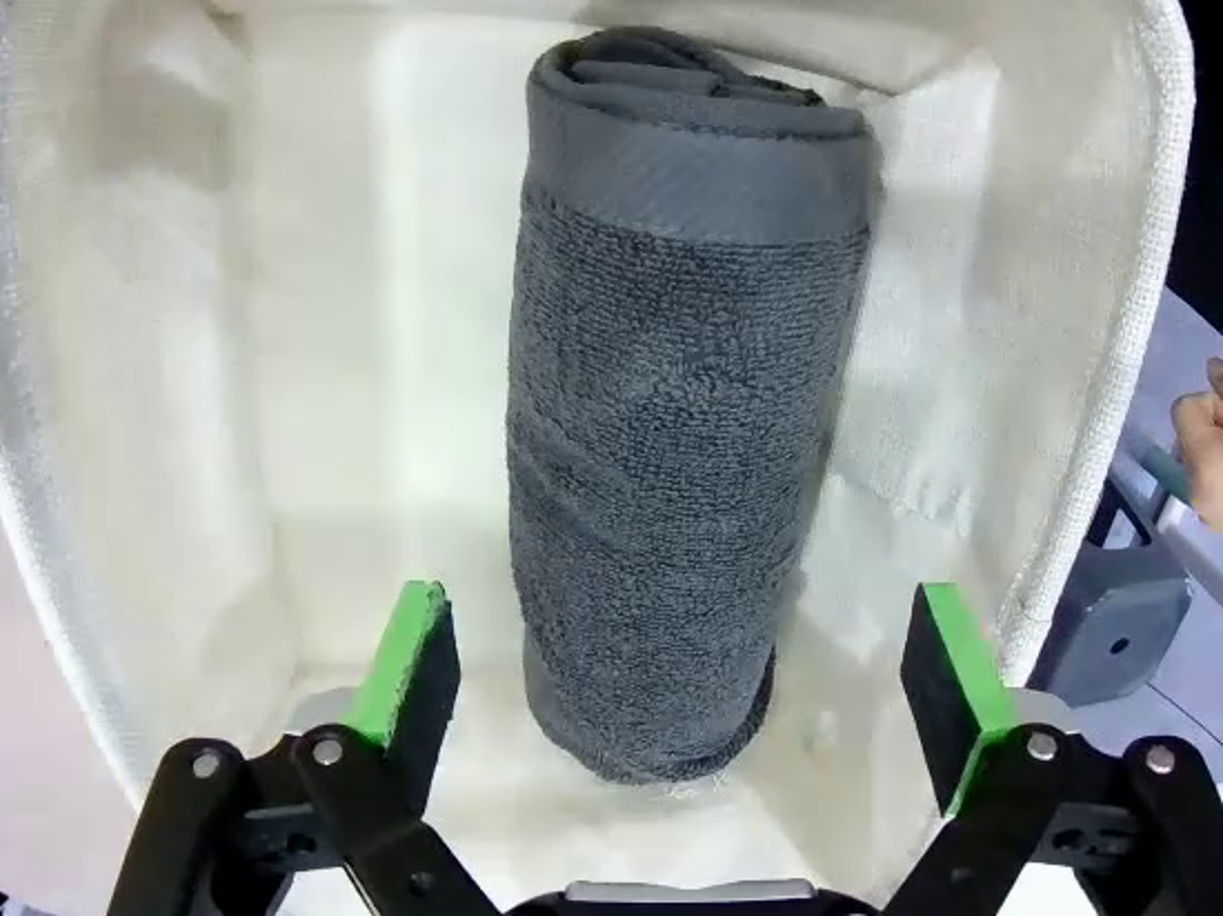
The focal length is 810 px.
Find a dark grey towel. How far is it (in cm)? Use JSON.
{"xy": [697, 201], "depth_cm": 15.3}
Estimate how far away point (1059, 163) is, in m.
0.156
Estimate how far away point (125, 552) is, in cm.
16.2
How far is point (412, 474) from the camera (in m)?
0.251
